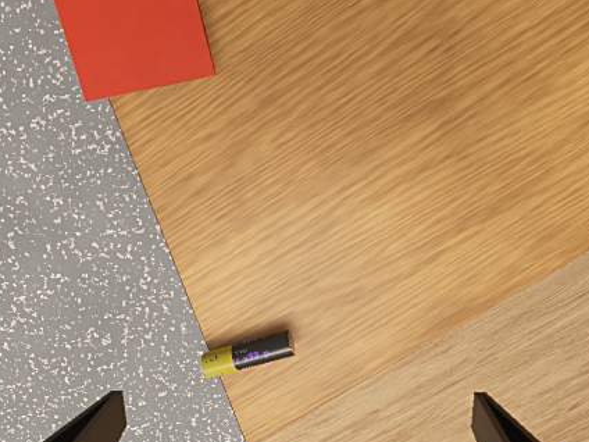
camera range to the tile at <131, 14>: 9.0 in
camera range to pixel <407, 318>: 10.5 in
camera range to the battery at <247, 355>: 10.2 in
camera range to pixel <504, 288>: 10.2 in
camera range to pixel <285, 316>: 10.6 in
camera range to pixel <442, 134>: 9.4 in
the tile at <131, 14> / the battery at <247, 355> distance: 7.1 in
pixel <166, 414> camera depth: 11.3 in
